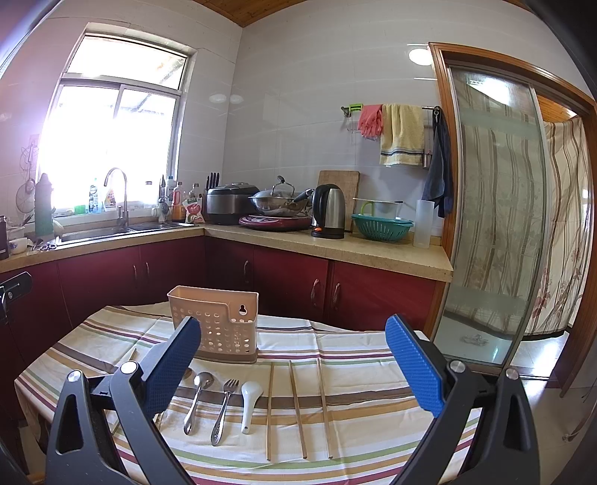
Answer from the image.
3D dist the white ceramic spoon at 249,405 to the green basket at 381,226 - 0.84m
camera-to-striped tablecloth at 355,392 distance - 0.36m
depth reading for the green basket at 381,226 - 0.92m
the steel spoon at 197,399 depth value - 0.32m
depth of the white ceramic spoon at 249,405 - 0.31m
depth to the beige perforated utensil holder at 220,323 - 0.41m
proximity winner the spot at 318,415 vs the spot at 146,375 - The spot at 146,375
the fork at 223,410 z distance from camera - 0.30m
